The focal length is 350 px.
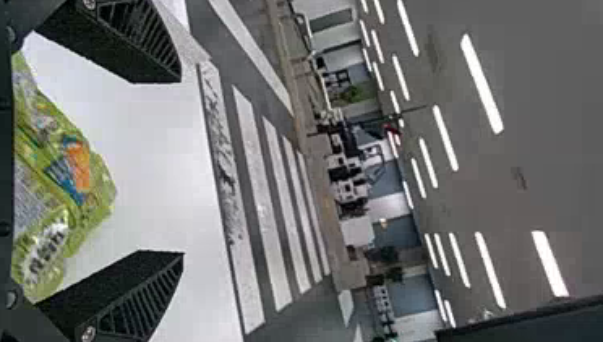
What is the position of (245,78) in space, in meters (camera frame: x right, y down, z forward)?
(-0.664, -1.103, 4.193)

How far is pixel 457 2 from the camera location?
4284 millimetres

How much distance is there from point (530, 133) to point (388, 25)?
6514mm

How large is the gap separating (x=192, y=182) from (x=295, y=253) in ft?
12.35

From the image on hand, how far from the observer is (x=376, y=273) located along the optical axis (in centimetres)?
1473.9

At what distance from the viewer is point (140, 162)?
1.705 feet

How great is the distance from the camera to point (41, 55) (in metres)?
0.40

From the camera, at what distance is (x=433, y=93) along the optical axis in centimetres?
664.6

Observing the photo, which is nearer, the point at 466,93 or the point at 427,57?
the point at 466,93

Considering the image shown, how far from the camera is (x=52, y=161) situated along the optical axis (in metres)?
0.31

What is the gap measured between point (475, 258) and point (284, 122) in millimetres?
4443

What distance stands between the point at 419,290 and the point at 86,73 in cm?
1560.5

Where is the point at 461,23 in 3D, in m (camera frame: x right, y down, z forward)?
(2.027, -1.875, 4.373)

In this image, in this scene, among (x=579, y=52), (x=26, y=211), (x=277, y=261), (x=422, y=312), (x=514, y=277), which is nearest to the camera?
(x=26, y=211)

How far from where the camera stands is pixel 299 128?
6949 mm

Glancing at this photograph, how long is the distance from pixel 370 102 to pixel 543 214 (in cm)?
1222.3

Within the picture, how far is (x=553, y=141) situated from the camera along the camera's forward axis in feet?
9.84

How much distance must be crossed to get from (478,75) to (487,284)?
4.09 metres

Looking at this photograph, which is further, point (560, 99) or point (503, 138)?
point (503, 138)

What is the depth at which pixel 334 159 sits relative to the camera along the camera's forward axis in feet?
31.41

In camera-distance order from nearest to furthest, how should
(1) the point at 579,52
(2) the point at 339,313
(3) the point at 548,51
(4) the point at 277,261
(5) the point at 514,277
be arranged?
(1) the point at 579,52 < (3) the point at 548,51 < (4) the point at 277,261 < (5) the point at 514,277 < (2) the point at 339,313

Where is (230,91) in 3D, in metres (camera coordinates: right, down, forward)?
(-0.699, -0.791, 3.502)

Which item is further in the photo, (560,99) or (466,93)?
(466,93)
